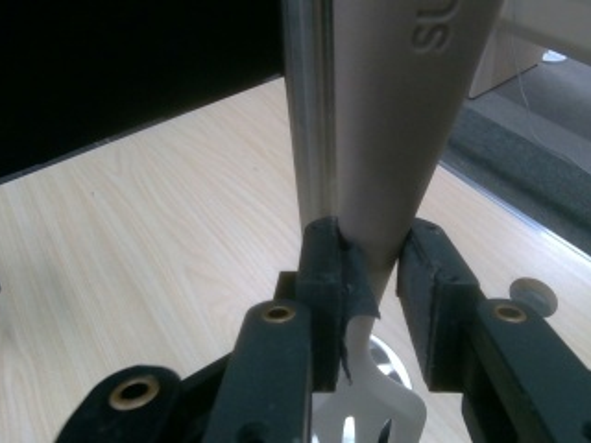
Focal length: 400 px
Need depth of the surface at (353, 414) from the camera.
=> Somewhere near 14.3cm.
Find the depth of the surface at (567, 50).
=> Estimated at 132.4cm.
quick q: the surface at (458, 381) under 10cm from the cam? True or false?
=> true
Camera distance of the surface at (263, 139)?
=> It's 59.8cm away.
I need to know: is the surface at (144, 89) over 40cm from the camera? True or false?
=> true
